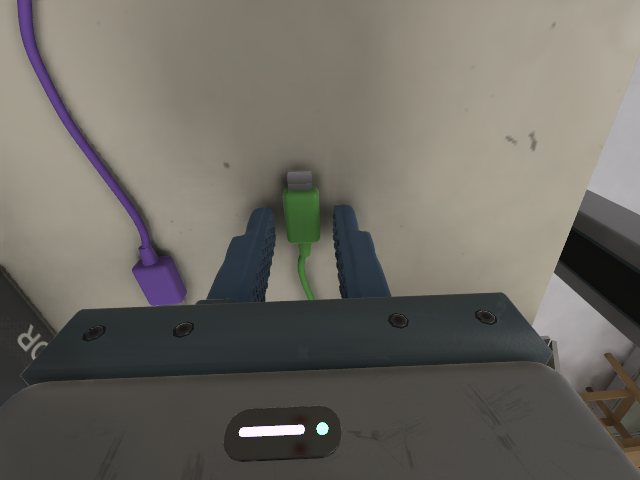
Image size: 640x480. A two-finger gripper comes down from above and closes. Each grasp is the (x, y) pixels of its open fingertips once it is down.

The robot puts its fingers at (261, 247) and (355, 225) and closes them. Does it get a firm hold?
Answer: Yes

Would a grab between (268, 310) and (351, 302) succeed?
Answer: No

